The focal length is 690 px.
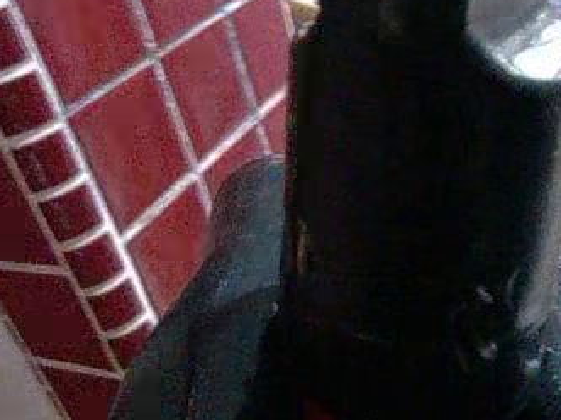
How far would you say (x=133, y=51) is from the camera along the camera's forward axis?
0.795ft

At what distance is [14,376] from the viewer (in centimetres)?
31.4

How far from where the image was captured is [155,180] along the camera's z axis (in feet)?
0.84

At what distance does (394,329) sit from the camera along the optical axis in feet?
0.18

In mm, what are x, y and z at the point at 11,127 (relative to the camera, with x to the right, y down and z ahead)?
(-81, -25, 211)

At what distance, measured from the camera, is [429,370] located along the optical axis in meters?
0.05

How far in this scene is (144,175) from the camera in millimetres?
251

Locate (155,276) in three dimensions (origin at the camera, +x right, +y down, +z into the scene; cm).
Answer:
(-4.6, 2.4, 25.8)

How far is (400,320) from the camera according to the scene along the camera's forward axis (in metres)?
0.05

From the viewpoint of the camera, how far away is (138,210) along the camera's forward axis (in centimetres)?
24.9

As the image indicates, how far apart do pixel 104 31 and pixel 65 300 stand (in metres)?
0.09

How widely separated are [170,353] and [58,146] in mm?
171

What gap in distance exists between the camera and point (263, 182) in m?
0.09

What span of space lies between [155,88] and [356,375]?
0.694ft

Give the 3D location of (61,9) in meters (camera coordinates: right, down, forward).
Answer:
(-0.067, -0.062, 0.214)

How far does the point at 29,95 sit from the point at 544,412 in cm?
18.8

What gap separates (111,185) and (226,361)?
0.611 feet
